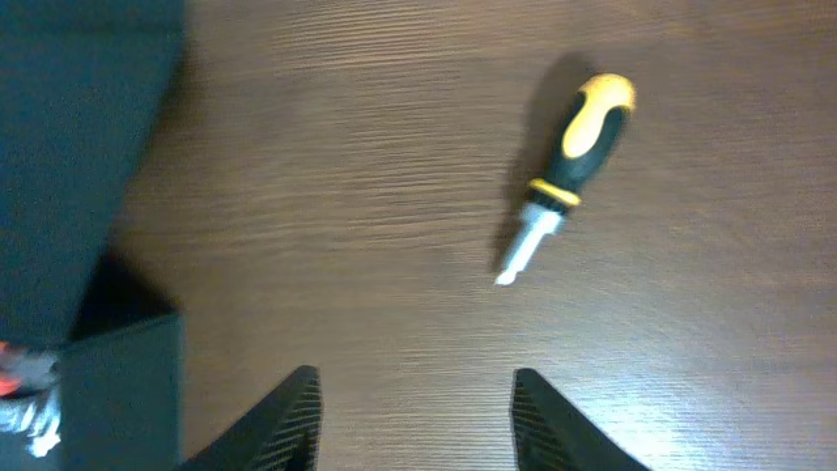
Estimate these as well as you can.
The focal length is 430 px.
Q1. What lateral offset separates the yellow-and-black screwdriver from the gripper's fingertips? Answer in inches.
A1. Right: 3.1 in.

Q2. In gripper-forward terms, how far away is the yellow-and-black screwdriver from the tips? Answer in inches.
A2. 5.5 in.

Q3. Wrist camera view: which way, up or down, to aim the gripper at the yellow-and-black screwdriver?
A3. Up.

